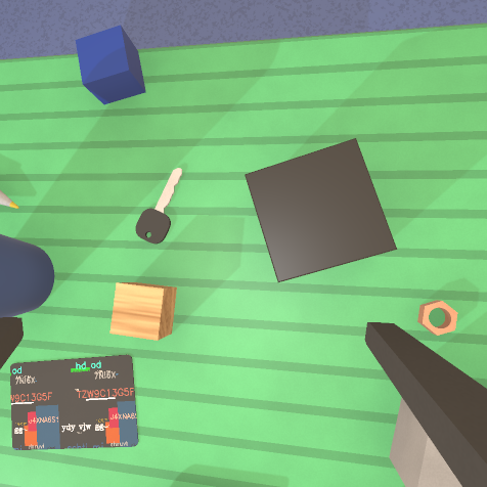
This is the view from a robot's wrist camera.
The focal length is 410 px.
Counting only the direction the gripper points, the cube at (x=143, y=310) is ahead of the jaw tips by 13cm.
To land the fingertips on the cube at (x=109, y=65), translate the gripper 5cm left, 7cm up and 19cm forward.
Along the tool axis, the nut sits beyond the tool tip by 12cm.
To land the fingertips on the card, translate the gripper 8cm left, 13cm down and 14cm forward.
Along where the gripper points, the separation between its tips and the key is 18cm.
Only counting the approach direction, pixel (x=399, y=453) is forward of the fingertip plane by 9cm.
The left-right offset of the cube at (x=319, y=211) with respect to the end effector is 6cm right.
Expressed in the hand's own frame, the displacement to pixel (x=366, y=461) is 9cm right, 14cm down and 10cm forward.
